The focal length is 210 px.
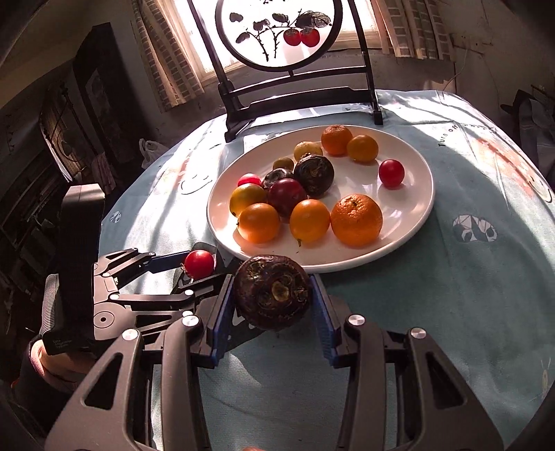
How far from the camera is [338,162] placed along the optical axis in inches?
10.89

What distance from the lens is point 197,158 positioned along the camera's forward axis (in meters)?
0.440

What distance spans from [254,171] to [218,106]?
42.97 inches

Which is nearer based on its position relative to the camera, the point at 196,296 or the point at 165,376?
the point at 165,376

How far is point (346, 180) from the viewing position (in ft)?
0.805

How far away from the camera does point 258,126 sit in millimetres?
492

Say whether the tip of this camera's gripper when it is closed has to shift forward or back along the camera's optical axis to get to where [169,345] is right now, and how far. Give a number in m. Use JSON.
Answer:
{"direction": "back", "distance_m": 0.068}

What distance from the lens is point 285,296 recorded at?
0.105 m

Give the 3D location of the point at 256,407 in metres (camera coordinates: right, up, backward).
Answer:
(-0.013, -0.128, -0.111)

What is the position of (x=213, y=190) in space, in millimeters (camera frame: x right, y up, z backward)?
(-76, 44, -257)

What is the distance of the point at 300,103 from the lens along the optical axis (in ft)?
1.434

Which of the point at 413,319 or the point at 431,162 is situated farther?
the point at 431,162

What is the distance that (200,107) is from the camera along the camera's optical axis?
1.157 metres

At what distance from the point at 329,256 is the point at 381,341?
0.379 feet

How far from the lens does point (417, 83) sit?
68.5 cm

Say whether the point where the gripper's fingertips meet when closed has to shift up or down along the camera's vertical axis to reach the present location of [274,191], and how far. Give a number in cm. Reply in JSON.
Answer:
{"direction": "up", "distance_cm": 7.0}

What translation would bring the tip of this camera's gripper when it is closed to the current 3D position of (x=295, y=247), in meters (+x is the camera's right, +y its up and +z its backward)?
(0.017, 0.017, -0.065)

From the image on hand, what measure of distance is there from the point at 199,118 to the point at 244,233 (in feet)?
4.372

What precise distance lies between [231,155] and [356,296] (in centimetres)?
34.6

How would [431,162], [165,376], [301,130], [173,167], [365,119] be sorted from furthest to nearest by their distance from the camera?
[173,167], [365,119], [301,130], [431,162], [165,376]

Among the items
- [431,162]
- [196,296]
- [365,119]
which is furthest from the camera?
[365,119]

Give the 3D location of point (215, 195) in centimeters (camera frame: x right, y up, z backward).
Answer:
(-7.2, 3.8, -25.3)

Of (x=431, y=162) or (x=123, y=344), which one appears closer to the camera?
(x=123, y=344)

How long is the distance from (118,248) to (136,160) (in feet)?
4.907

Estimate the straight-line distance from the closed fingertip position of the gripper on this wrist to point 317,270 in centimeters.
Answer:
3.1

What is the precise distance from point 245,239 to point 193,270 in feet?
0.203

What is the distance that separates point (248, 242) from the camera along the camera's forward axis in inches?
8.05
